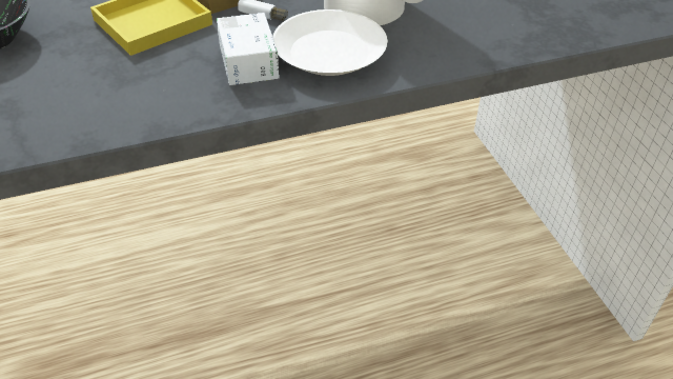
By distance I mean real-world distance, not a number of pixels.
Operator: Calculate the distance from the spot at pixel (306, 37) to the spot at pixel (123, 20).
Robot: About 20.0 cm
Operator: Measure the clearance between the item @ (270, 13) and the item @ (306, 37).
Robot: About 2.2 cm
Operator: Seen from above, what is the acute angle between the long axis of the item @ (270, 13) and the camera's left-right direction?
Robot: About 25 degrees
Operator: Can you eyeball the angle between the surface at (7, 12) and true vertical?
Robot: About 39 degrees
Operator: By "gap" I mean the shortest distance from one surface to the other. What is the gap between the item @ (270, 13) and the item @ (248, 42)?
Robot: About 3.5 cm
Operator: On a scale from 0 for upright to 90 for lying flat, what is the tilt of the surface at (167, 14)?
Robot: About 90 degrees
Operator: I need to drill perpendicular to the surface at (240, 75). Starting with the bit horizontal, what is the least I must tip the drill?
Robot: About 0 degrees
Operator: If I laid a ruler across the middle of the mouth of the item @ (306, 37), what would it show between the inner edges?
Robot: About 11.0 cm
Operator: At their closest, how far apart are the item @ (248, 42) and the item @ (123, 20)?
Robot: About 4.0 cm
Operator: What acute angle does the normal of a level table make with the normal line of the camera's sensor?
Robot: About 45 degrees
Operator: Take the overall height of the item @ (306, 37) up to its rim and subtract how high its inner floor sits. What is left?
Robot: About 1.4 cm
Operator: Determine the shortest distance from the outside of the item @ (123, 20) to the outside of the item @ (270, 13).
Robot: About 3.5 cm
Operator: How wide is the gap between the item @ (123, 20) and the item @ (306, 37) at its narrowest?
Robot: About 8.1 cm
